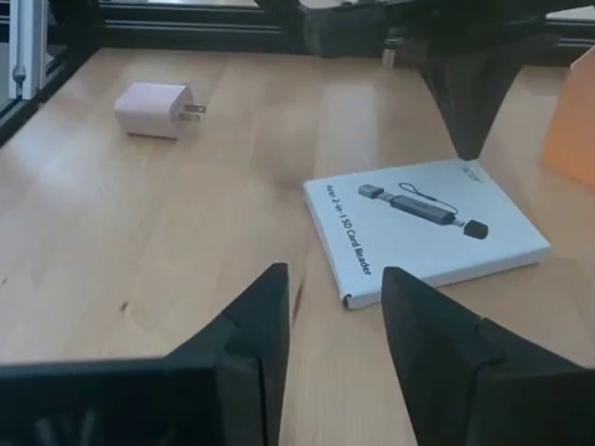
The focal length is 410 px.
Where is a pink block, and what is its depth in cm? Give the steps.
Position in the image: (155, 110)
Endpoints: (114, 107), (203, 113)
Size in the image = √((203 - 114)² + (113 - 107)²) = 89 px
Real size ≈ 6.2 cm
Distance from the camera = focal length · real size / size in the image = 410 · 6.2 / 89 = 28.6 cm
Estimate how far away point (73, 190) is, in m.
0.262
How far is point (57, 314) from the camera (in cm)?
19.9
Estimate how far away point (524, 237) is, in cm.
21.7
